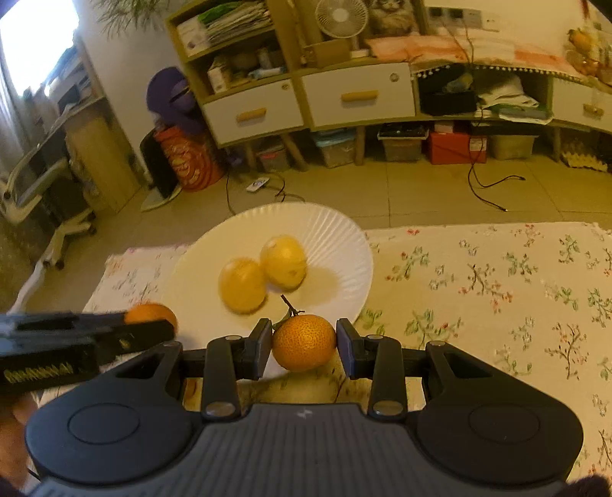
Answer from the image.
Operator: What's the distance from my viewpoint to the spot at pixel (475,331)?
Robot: From the viewpoint of this photo, the spot at pixel (475,331) is 198 millimeters away.
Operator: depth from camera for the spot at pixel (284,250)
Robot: From the lens, the spot at pixel (284,250) is about 258 millimeters away.
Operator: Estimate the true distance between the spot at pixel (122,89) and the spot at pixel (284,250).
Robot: In the real scene, the spot at pixel (122,89) and the spot at pixel (284,250) are separated by 1625 millimeters, point to point.
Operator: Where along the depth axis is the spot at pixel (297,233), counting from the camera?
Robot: In camera coordinates, the spot at pixel (297,233) has a depth of 308 millimeters.
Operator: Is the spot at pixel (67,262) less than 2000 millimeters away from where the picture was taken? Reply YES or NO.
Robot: YES
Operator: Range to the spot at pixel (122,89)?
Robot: Along the camera's viewing axis, the spot at pixel (122,89) is 1136 millimeters out.
